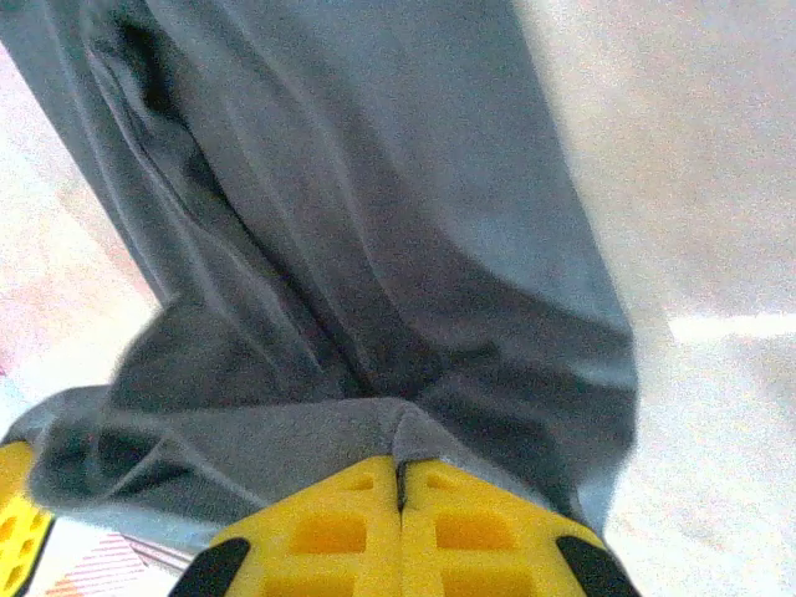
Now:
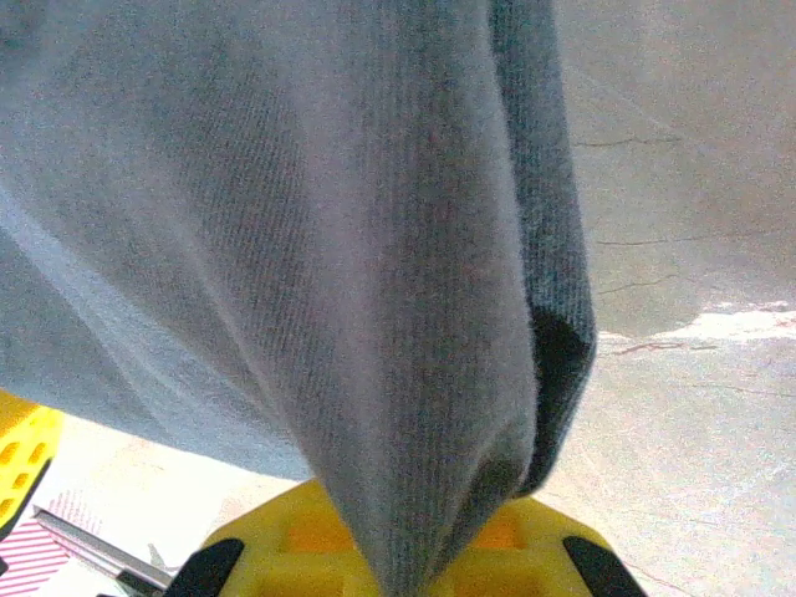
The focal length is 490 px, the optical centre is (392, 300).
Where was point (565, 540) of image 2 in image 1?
on the gripper
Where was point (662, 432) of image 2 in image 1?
[650, 373]
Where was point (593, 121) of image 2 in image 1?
[592, 187]
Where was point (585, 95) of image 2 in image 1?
[586, 173]
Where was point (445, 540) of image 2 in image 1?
on the gripper
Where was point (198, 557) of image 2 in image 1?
on the gripper
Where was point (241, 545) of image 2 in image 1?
on the gripper
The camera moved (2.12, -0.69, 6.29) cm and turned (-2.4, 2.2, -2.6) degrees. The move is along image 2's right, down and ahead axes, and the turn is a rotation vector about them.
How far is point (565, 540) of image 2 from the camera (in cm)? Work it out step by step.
Match in image 1: it moves with the camera, so can't triangulate
Depth ≈ 6.1 cm
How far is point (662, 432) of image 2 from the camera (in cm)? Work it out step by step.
Match in image 1: (650, 373)
Lens distortion: small
With the camera's turn undone = (650, 373) rotated by (2.4, -2.2, 2.6) degrees = (622, 362)
Disparity in y = 362 − 432 = -70 px
Pixels from centre = 362 − 300 = 62 px
Depth = (focal length × move down − pixels from centre × move ahead) / disparity = (490 × (-0.69) − 62 × 6.29) / (-70) = (-338.1 − 389.98) / (-70) = -728.08 / (-70) = 10.4 cm
